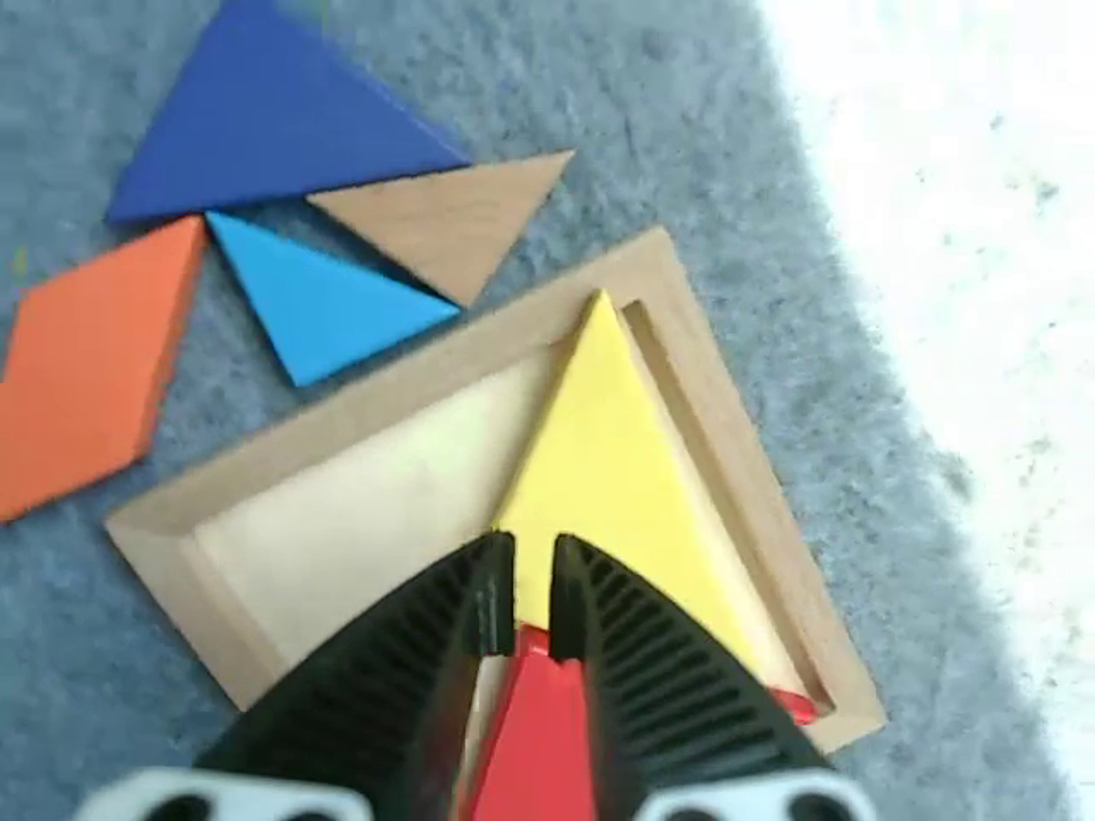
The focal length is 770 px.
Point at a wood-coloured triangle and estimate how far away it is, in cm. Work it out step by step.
Pixel: (450, 219)
Opposite edges: (440, 173), (463, 304)
Size in the image = √((463 − 440)² + (304 − 173)²) = 133 px
True size ≈ 2.4 cm
Depth = focal length × true size / size in the image = 770 × 2.4 / 133 = 13.9 cm
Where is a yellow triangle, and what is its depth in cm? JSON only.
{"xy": [599, 464], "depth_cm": 15.5}
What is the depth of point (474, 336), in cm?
14.7
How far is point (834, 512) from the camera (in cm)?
17.0
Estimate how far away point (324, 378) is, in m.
0.149
